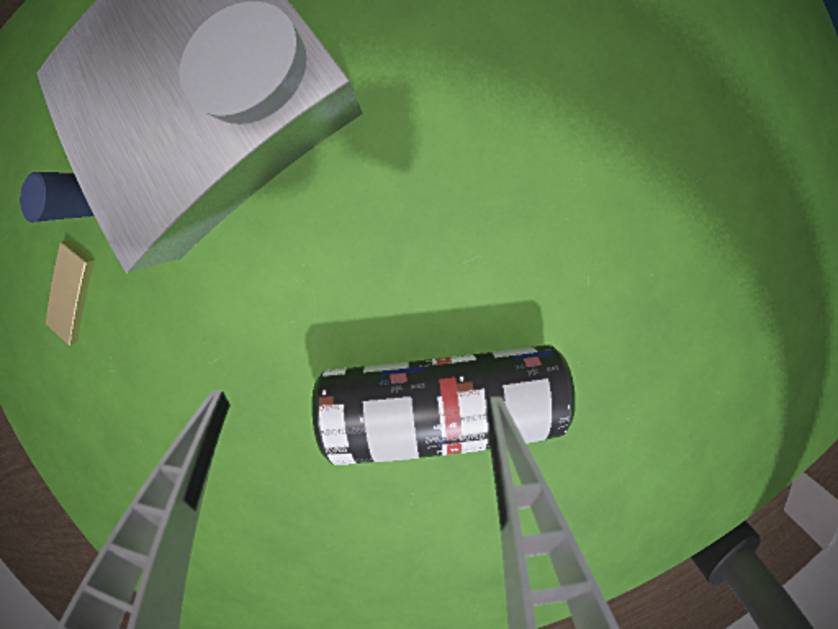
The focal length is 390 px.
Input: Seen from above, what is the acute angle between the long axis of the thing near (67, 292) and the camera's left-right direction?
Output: Around 59°
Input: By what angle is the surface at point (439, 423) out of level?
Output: Around 11°
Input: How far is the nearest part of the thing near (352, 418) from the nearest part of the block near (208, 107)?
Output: Around 10.3 cm
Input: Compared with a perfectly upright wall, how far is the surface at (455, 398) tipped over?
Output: Around 55°
